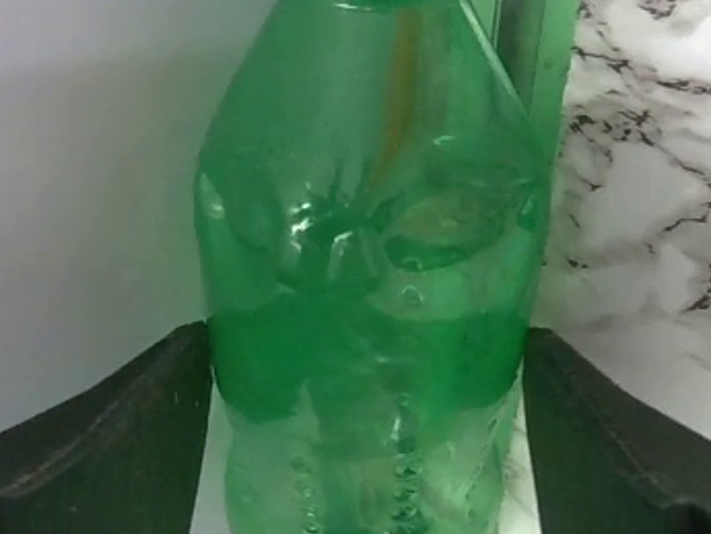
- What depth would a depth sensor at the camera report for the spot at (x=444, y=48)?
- 4.3 inches
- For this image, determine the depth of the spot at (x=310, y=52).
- 4.3 inches
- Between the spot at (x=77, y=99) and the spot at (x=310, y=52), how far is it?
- 1.4 inches
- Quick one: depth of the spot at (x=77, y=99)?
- 4.7 inches
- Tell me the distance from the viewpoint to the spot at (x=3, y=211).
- 4.6 inches
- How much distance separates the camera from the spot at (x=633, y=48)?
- 4.7 inches
